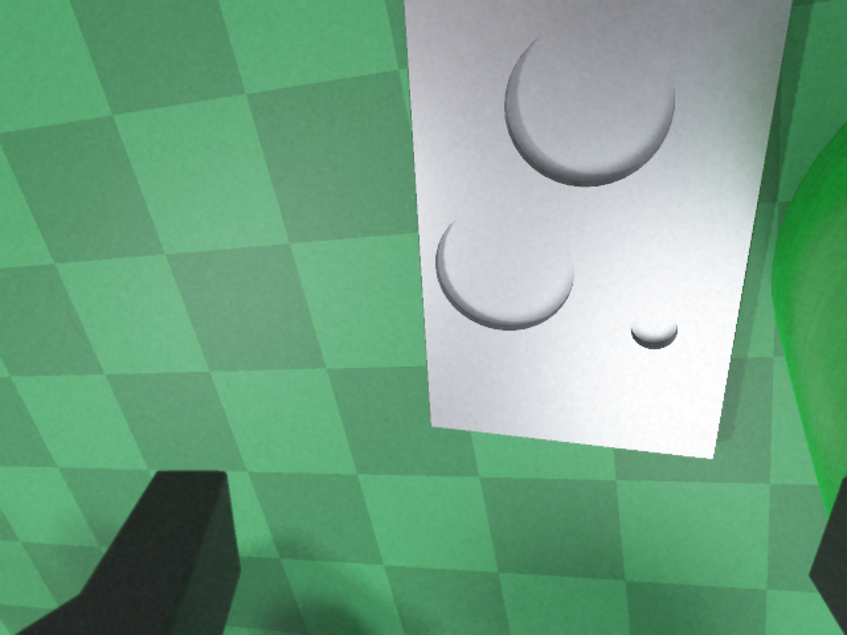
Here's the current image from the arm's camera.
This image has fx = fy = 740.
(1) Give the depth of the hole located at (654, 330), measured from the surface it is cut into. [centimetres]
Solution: 0.4
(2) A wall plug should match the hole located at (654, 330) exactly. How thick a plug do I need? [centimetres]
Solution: 1.4
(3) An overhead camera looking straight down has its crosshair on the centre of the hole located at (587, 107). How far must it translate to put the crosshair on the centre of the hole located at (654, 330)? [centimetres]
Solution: 7.4
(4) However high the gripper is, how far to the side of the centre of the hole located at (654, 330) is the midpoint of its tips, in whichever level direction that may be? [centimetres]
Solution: 4.8
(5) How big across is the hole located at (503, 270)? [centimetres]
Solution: 4.5
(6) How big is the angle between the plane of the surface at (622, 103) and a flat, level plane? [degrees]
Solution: 0
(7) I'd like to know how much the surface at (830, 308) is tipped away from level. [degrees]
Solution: 89
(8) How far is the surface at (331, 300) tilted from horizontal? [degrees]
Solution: 0
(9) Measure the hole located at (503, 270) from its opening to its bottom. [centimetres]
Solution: 0.3
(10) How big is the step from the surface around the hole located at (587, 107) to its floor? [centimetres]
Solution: 0.5
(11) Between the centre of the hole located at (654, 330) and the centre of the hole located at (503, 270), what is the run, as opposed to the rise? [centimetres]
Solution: 5.1
